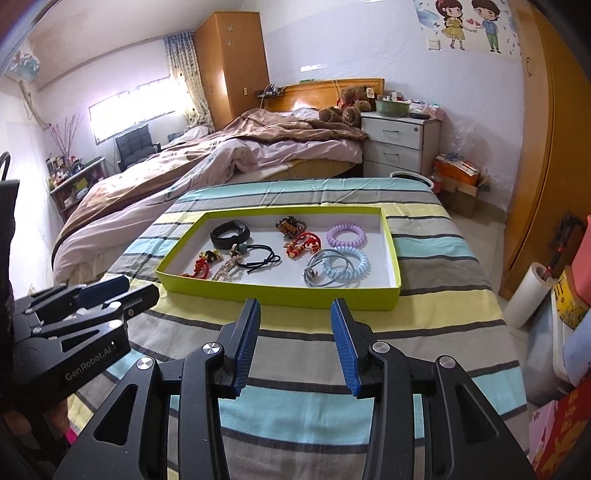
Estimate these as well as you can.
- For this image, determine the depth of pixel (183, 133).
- It's roughly 2422 millimetres from the lens.
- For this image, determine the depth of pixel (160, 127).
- It's roughly 2237 millimetres from the lens.
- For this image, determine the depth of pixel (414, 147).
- It's roughly 1027 millimetres from the lens.
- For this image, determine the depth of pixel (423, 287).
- It's roughly 218 millimetres from the lens.
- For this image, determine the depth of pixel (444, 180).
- It's roughly 1142 millimetres from the lens.
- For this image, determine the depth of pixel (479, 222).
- It's roughly 1117 millimetres from the lens.
